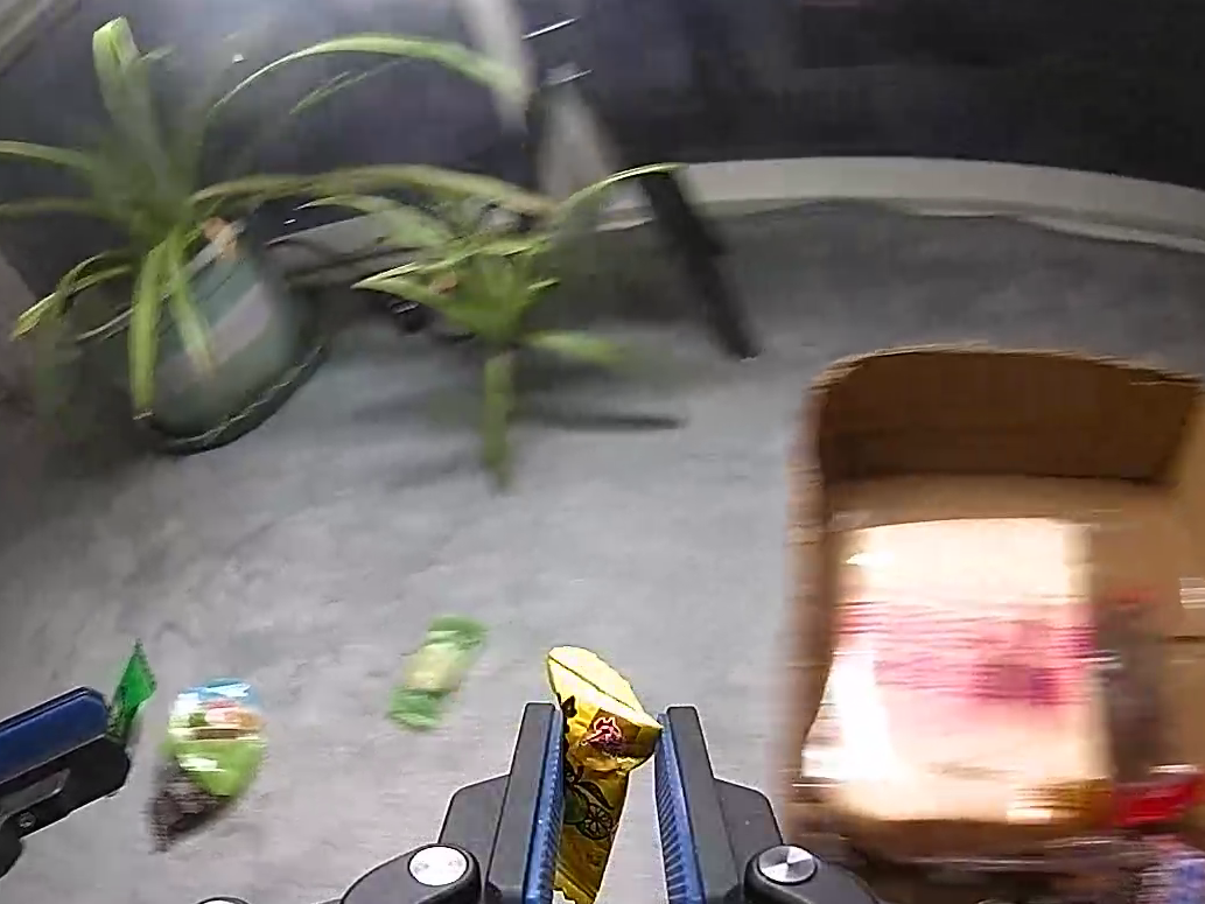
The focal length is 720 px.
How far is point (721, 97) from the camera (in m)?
0.384
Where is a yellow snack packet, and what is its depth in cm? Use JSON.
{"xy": [611, 731], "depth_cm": 12.0}
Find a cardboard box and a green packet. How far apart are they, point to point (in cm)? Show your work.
Cardboard box: at (1136, 452), depth: about 23.2 cm
Green packet: at (436, 668), depth: about 28.5 cm
Difference across the image: about 29.9 cm
Depth difference = 28.5 - 23.2 = 5.3 cm
Total distance = sqrt(difference across the image^2 + depth difference^2) = sqrt(29.9^2 + 5.3^2) = 30.4 cm
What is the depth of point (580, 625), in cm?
28.1
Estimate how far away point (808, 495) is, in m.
0.215
